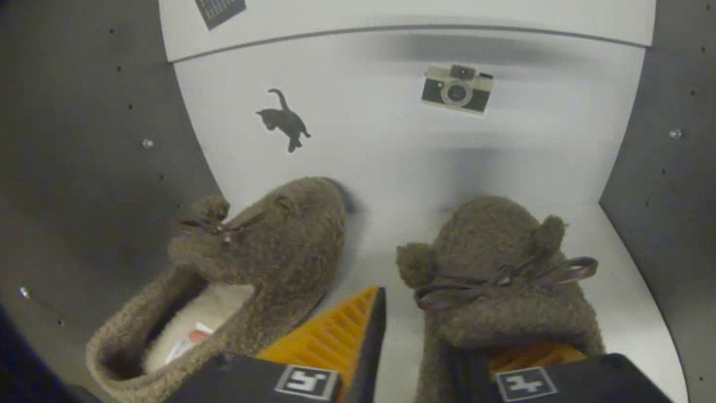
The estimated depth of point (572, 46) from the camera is 5.6 in.
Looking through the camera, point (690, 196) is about 4.1 in away.
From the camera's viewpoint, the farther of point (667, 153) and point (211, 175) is point (211, 175).
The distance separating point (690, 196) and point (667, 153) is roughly 1.5 in.
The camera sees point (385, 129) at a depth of 8.3 in.
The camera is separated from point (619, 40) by 4.9 in.
